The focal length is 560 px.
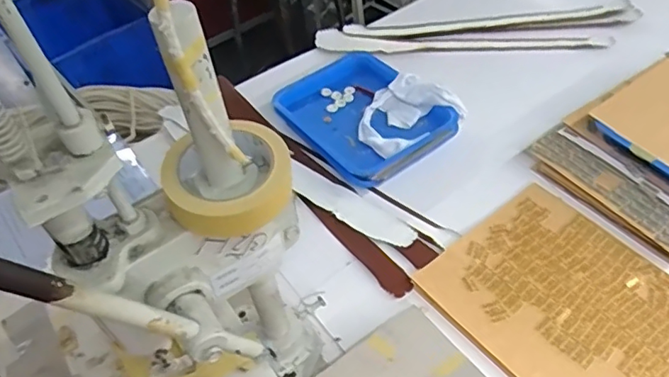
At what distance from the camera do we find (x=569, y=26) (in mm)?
1079

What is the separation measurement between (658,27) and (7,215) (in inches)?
47.59

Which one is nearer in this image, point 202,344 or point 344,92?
point 202,344

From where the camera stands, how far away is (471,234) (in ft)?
2.62

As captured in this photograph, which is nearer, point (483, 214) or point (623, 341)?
point (623, 341)

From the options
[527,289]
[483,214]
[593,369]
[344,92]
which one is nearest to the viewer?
[593,369]

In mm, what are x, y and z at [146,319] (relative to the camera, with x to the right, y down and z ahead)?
(-134, 93, 399)

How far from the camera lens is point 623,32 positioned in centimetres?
105.0

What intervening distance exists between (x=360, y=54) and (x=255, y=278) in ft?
2.07

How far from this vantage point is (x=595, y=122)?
0.85 meters

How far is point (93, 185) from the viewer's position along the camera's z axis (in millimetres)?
369

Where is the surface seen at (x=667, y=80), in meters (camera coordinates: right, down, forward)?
(0.517, -0.168, 0.866)

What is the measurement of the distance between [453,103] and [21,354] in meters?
0.73

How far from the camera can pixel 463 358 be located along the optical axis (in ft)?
2.09

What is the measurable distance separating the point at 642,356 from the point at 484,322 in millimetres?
187

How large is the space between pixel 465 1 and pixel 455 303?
2.258 ft

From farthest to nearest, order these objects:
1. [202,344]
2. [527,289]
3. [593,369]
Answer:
1. [527,289]
2. [593,369]
3. [202,344]

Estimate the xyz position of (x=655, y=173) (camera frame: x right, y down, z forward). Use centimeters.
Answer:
(45.2, -2.0, 78.5)

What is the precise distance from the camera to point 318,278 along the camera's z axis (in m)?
0.78

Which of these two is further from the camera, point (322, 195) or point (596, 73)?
point (596, 73)

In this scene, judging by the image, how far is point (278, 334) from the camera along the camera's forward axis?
0.66 meters

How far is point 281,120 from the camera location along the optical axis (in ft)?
3.22

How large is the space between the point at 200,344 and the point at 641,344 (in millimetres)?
541
